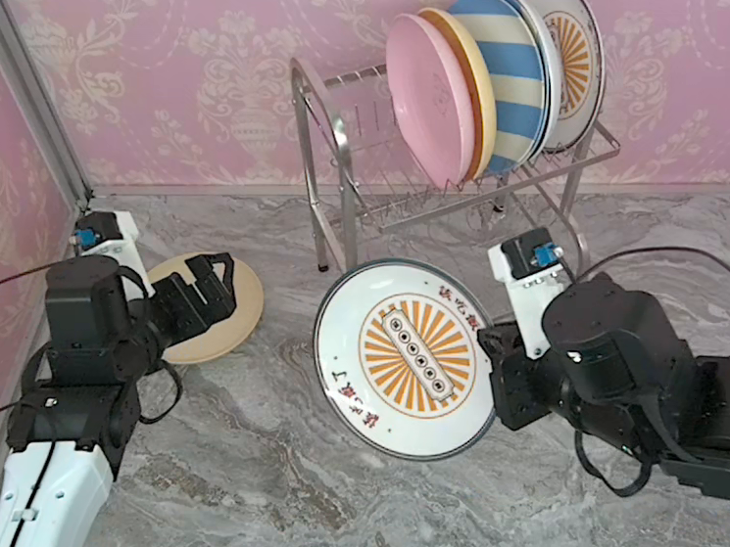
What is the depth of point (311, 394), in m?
0.997
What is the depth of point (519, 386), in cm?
55.5
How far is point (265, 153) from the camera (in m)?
1.213
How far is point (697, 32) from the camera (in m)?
1.036
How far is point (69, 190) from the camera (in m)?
1.244
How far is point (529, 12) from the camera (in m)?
0.756
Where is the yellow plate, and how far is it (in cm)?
(483, 92), 73.3 cm
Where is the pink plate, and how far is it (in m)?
(420, 87), 0.875 m
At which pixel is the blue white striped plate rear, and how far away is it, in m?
(512, 57), 0.793 m
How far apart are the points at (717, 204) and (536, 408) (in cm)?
81.5
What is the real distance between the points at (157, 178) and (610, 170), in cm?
78.9
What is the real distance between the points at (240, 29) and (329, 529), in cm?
68.9
